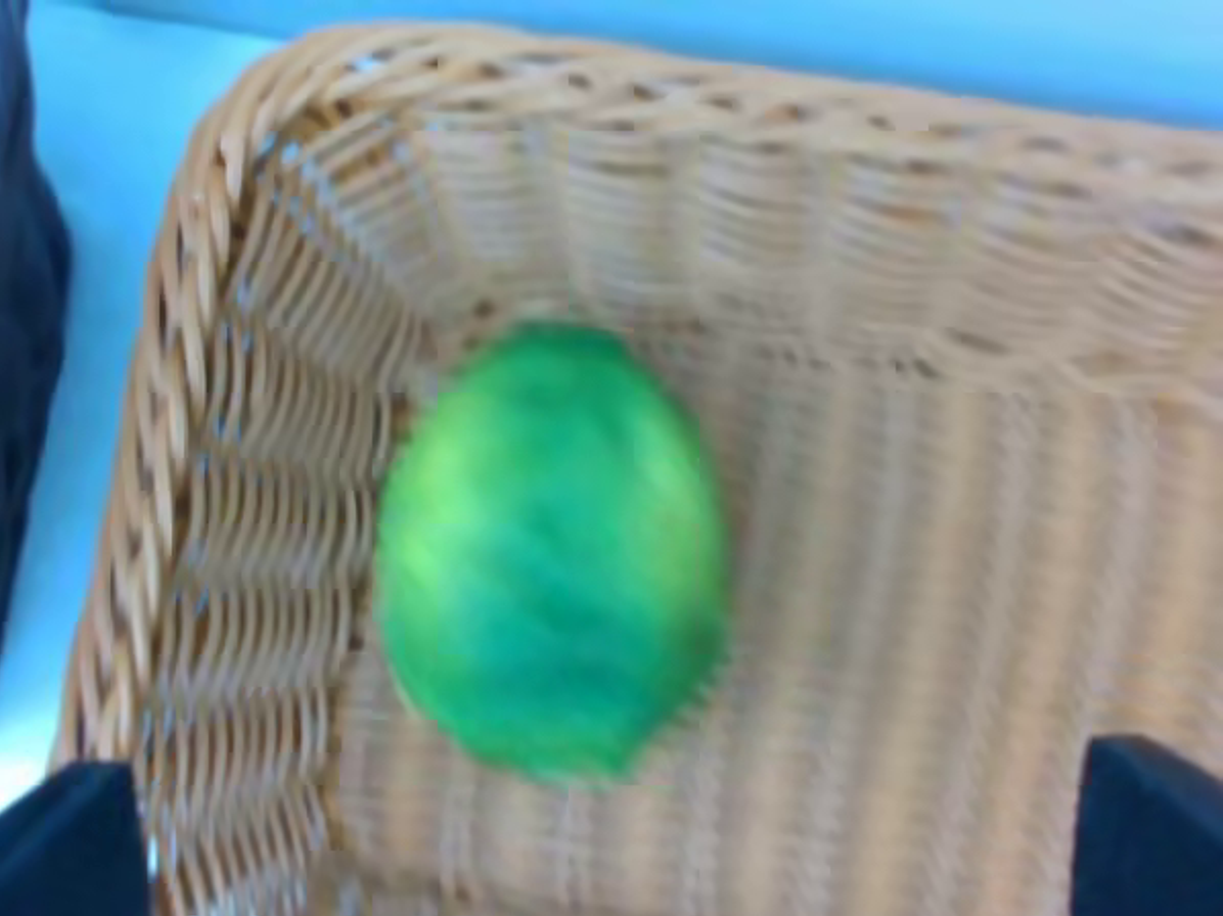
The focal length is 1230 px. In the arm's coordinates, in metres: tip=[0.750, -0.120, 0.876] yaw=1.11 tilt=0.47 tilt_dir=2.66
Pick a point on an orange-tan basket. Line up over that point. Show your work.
Orange-tan basket: pixel (929, 311)
Where the gripper would land: (590, 725)
Error right in the picture ≈ 0.067 m
Error up in the picture ≈ 0.074 m
Picture right, in the arm's axes = (cos(yaw), sin(yaw)) = (cos(1.11), sin(1.11)) = (0.445, 0.896)
Picture up, in the arm's axes = (-sin(yaw), cos(yaw)) = (-0.896, 0.445)
Move = error right × picture right + error up × picture up = 0.067 × (0.445, 0.896) + 0.074 × (-0.896, 0.445) = (-0.036, 0.093) m
New position = tip + move = (0.750, -0.120) + (-0.036, 0.093) = (0.714, -0.027) m
Length of the move = √((-0.036)² + 0.093²) = 0.100 m
Lined up to begin with (within 0.02 m)? 0.100 ≥ 0.02, so no
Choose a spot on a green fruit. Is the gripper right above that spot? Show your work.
Green fruit: pixel (553, 551)
Where the gripper would land: (590, 725)
Error right in the picture ≈ -0.005 m
Error up in the picture ≈ 0.028 m
Picture right, in the arm's axes = (cos(yaw), sin(yaw)) = (cos(1.11), sin(1.11)) = (0.445, 0.896)
Picture up, in the arm's axes = (-sin(yaw), cos(yaw)) = (-0.896, 0.445)
Move = error right × picture right + error up × picture up = -0.005 × (0.445, 0.896) + 0.028 × (-0.896, 0.445) = (-0.027, 0.008) m
New position = tip + move = (0.750, -0.120) + (-0.027, 0.008) = (0.723, -0.112) m
Length of the move = √((-0.027)² + 0.008²) = 0.028 m
Lined up (within 0.02 m)? 0.028 ≥ 0.02, so no
